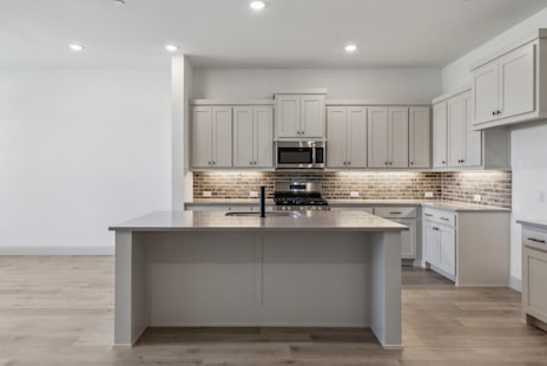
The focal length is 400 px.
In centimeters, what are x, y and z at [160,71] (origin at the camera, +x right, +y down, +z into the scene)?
(-179, -176, 628)

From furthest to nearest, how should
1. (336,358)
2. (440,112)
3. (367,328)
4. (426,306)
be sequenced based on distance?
(440,112)
(426,306)
(367,328)
(336,358)

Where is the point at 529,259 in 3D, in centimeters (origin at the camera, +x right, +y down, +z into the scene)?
(217, 64, 353)

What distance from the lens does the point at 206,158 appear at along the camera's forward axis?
233 inches

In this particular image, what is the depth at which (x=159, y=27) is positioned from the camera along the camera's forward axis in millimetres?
4449

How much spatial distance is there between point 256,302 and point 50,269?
135 inches

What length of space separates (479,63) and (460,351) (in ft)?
9.79

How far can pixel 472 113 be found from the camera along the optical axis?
472 centimetres

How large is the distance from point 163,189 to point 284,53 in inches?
110

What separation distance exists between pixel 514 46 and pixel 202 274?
11.6 feet

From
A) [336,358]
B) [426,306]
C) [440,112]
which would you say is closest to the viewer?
[336,358]

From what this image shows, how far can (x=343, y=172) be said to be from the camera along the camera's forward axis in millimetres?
6358

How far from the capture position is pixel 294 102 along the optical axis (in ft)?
19.3

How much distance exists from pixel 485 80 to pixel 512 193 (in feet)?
4.52

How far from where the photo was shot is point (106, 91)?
247 inches

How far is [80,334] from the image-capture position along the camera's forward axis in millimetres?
3258

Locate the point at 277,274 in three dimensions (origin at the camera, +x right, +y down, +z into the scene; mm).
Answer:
(31, 781, 3473)

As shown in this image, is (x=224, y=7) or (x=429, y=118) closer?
(x=224, y=7)

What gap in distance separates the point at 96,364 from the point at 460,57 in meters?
5.76

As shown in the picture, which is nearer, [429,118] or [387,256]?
[387,256]

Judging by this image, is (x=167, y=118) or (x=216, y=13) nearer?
(x=216, y=13)

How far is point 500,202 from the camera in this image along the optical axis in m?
4.99

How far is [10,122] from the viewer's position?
6240 mm
